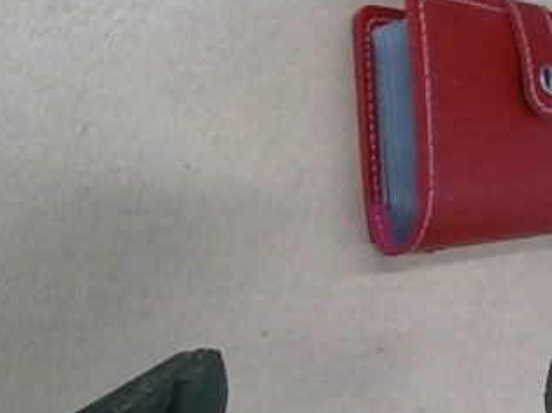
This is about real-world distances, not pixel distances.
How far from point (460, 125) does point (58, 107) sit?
10.3cm

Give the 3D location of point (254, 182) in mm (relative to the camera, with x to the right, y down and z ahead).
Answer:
(-5, -6, 206)

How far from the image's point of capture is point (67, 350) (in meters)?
0.178

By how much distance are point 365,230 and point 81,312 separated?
0.085 metres

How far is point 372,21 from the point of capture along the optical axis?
224 mm

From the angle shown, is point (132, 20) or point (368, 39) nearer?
point (132, 20)

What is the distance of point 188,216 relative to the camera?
0.195m

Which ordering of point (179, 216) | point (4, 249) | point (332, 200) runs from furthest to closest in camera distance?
1. point (332, 200)
2. point (179, 216)
3. point (4, 249)

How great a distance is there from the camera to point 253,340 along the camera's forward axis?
20.2cm

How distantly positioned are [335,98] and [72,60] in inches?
2.90

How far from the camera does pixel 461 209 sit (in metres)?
0.212

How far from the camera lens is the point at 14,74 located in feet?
0.580

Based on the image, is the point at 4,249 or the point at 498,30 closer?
the point at 4,249

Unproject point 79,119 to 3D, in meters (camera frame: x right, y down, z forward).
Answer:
(-0.043, -0.019, 0.183)

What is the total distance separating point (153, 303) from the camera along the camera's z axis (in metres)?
0.189

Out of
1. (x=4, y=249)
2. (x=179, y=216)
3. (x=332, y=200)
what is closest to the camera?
(x=4, y=249)

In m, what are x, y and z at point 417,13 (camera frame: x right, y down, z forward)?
(0.039, -0.052, 0.204)

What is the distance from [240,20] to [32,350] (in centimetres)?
9.7

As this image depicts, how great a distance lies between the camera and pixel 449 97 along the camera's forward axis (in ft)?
0.680

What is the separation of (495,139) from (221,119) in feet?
0.258

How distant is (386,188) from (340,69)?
0.038 meters

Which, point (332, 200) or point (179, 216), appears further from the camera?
point (332, 200)

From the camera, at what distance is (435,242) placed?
215mm
